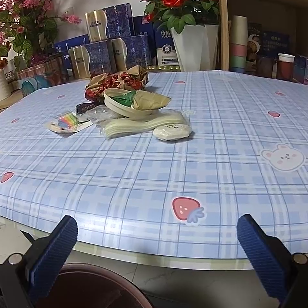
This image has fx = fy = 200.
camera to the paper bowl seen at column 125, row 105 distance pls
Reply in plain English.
The distance between the lens and the paper bowl seen at column 125, row 105 is 29.6 centimeters.
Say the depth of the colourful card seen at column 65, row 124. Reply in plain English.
The camera sees the colourful card seen at column 65, row 124 at a depth of 33.7 centimeters.
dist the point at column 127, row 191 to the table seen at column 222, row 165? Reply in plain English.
The segment joining the point at column 127, row 191 and the table seen at column 222, row 165 has a length of 10.7 centimeters.
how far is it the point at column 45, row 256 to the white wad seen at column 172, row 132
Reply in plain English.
As the crow flies, the point at column 45, row 256 to the white wad seen at column 172, row 132 is 21.1 centimeters.
